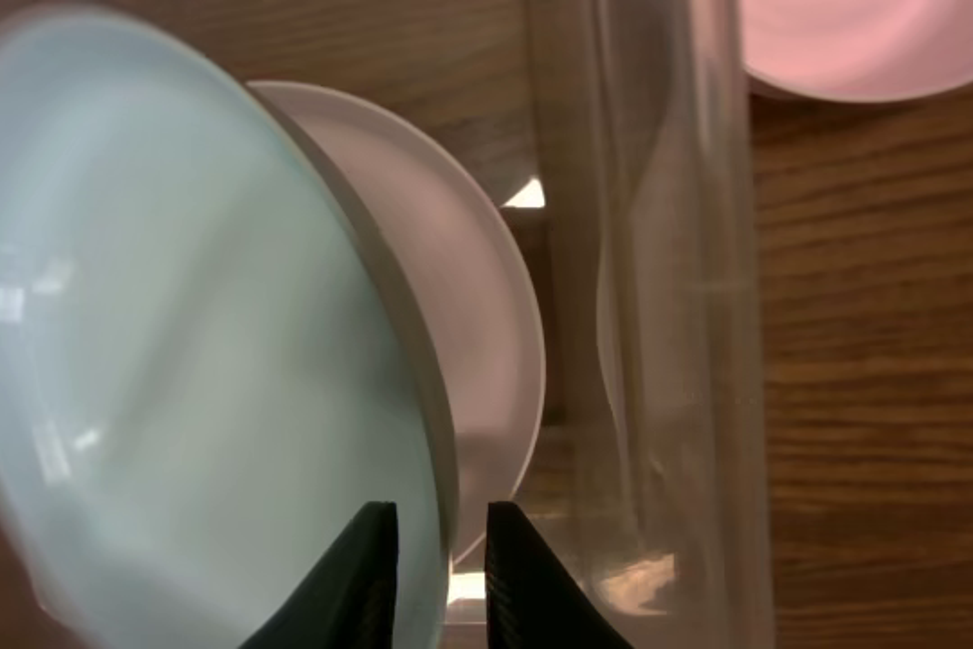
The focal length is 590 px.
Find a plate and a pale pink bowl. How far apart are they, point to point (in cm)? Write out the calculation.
Plate: at (429, 206), depth: about 19.4 cm
Pale pink bowl: at (838, 51), depth: about 19.0 cm
Offset in the image plane: about 14.3 cm
Depth offset = 19.4 - 19.0 = 0.4 cm
Total distance = sqrt(offset in the image plane^2 + depth offset^2) = sqrt(14.3^2 + 0.4^2) = 14.3 cm
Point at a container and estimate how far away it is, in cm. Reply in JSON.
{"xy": [573, 92], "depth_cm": 20.4}
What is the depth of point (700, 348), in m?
0.209
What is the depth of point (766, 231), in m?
0.201
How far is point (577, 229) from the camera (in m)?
0.210
